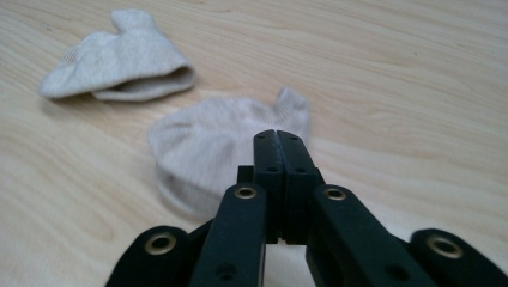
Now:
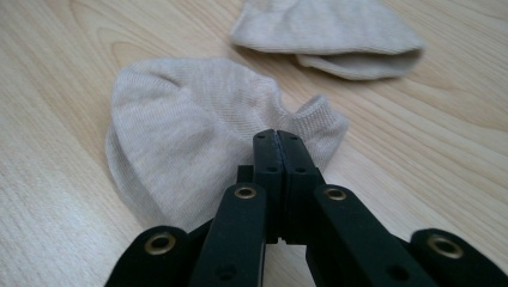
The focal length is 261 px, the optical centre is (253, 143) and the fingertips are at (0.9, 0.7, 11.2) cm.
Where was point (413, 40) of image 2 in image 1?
[178, 60]
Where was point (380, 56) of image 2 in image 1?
[160, 78]
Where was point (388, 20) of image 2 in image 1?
[160, 51]
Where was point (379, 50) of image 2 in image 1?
[149, 74]
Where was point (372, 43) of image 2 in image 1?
[141, 70]
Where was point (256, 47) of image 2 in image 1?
[52, 95]
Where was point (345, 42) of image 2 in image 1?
[119, 74]
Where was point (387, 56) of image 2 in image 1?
[165, 76]
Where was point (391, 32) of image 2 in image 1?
[160, 59]
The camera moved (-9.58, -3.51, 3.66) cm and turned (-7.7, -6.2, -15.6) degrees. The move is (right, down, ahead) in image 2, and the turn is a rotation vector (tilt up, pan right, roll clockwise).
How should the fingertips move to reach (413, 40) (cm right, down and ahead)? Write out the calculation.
Same point in image 1: (178, 60)
Lens distortion: small
With the camera's turn undone = (178, 60) rotated by (7.7, 6.2, 15.6) degrees = (235, 8)
Shift in x = 235 − 413 = -178 px
Pixels from centre = 235 − 253 = -18 px
Depth = (focal length × move right − pixels from centre × move ahead) / shift = (261 × (-9.58) − (-18) × 3.66) / (-178) = (-2500.38 − (-65.88)) / (-178) = -2434.5 / (-178) = 13.7 cm
Right of the camera = (x − centre x) × depth / focal length = (413 − 253) × 13.7 / 261 = 8.4 cm
Down from the camera = (y − centre y) × depth / focal length = (40 − 143) × 13.7 / 261 = -5.4 cm
From the fingertips = (right, down, depth) − fingertips = (8.4, -5.4, 13.7) − (0.9, 0.7, 11.2) = (7.5, -6.1, 2.5) cm
Between the fingers? no
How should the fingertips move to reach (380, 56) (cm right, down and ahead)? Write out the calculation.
Same point in image 1: (160, 78)
Lens distortion: small
With the camera's turn undone = (160, 78) rotated by (7.7, 6.2, 15.6) degrees = (213, 22)
Shift in x = 213 − 380 = -167 px
Pixels from centre = 213 − 253 = -40 px
Depth = (focal length × move right − pixels from centre × move ahead) / shift = (261 × (-9.58) − (-40) × 3.66) / (-167) = (-2500.38 − (-146.4)) / (-167) = -2353.98 / (-167) = 14.1 cm
Right of the camera = (x − centre x) × depth / focal length = (380 − 253) × 14.1 / 261 = 6.9 cm
Down from the camera = (y − centre y) × depth / focal length = (56 − 143) × 14.1 / 261 = -4.7 cm
From the fingertips = (right, down, depth) − fingertips = (6.9, -4.7, 14.1) − (0.9, 0.7, 11.2) = (6.0, -5.4, 2.9) cm
Between the fingers? no
